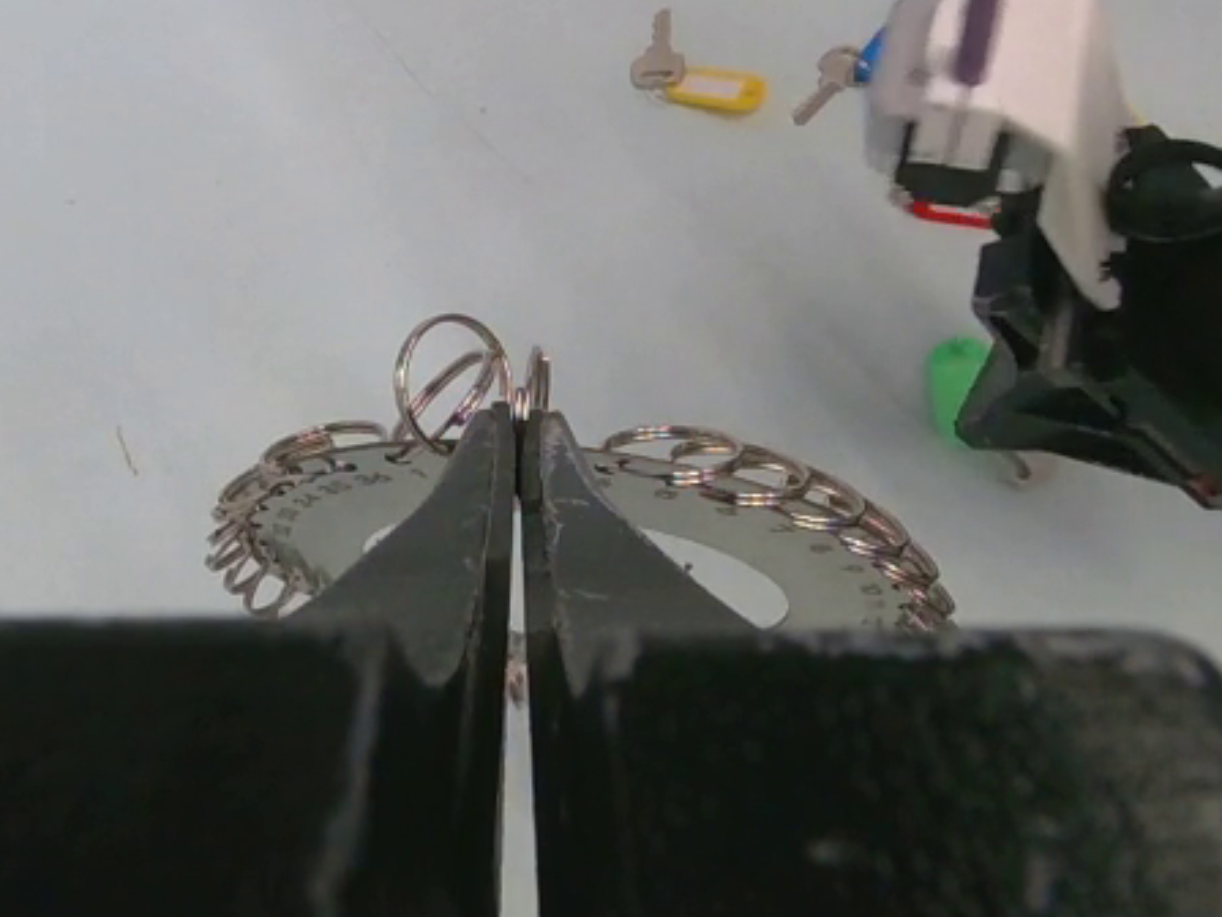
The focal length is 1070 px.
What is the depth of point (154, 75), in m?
0.540
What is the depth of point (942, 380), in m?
0.398
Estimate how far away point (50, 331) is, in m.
0.458
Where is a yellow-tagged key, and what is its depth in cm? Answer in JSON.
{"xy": [705, 88], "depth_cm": 48.8}
